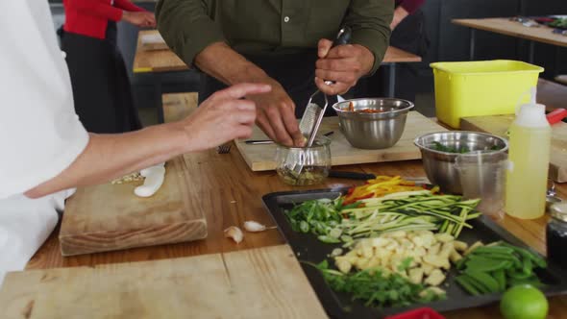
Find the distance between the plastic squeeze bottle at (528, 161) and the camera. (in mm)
I'd say 1559 mm.
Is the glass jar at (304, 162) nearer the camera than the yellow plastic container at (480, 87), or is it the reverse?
The glass jar is closer.
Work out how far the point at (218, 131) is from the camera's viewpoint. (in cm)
146.1 cm from the camera.
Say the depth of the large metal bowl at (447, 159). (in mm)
I'd estimate 1621 mm.
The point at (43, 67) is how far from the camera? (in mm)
Estimated at 1345 mm.
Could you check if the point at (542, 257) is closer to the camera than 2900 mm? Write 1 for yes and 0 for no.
1
